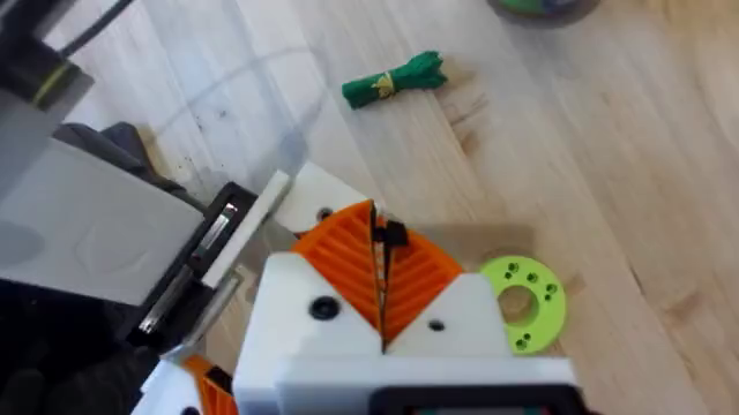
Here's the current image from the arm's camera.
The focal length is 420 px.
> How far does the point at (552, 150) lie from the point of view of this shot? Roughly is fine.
Approximately 408mm
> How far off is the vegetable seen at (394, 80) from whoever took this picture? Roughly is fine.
Approximately 400mm
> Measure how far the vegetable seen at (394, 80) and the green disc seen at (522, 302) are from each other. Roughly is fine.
Approximately 242mm
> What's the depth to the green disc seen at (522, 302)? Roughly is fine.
Approximately 397mm
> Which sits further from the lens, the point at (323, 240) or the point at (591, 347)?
The point at (591, 347)
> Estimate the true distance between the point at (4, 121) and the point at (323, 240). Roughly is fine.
Approximately 112mm
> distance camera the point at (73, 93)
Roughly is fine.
Approximately 146mm
